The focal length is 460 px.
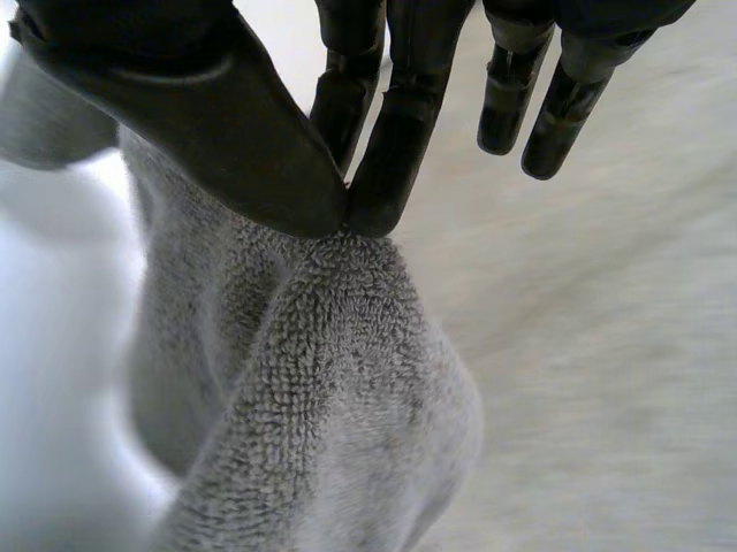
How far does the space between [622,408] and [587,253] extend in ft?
0.702

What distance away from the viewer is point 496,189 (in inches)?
28.84

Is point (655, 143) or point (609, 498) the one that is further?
point (655, 143)

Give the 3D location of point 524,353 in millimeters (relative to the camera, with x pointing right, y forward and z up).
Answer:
(220, 624, -112)

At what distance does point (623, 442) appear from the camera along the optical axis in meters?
0.545

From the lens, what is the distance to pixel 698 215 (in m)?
0.609

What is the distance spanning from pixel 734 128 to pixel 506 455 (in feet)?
1.834

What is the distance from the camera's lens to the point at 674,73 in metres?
0.697

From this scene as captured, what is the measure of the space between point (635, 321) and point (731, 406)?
0.135 m

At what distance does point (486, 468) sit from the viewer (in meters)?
0.587

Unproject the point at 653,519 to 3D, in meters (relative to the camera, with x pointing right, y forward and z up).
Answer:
(0.327, 0.508, -0.280)

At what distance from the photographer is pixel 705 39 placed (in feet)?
2.296

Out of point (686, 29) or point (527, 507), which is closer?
point (527, 507)

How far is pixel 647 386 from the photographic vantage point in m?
0.557

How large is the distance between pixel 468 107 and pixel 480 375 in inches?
18.79

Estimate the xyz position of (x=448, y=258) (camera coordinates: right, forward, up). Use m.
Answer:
(0.132, 0.718, 0.022)

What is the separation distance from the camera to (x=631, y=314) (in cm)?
59.4

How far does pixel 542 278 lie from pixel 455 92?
401 mm

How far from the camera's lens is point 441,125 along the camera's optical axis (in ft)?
2.689

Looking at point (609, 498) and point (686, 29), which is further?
point (686, 29)

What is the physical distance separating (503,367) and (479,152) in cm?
36.5
